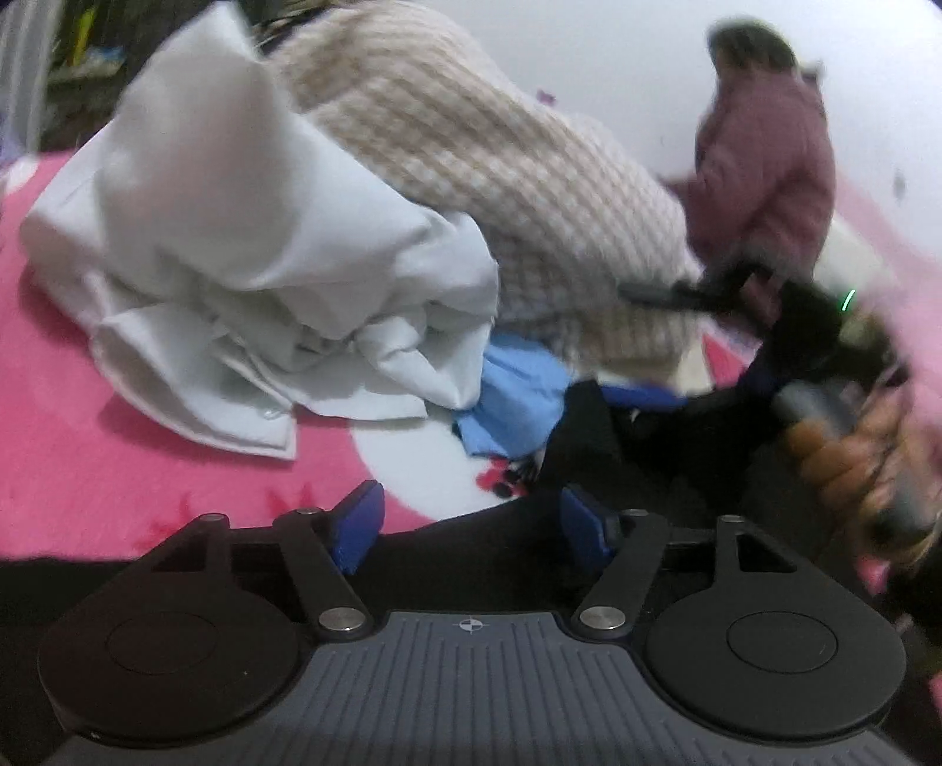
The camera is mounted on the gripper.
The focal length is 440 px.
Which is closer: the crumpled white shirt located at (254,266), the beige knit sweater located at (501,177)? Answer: the crumpled white shirt
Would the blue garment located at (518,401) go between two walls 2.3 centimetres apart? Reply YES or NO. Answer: NO
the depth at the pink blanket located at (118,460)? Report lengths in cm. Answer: 12.6 centimetres
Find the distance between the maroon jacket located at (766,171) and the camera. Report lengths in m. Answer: 0.552 metres
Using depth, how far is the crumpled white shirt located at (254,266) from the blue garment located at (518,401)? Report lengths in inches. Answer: 5.3 inches
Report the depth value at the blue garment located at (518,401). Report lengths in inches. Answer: 8.5 inches
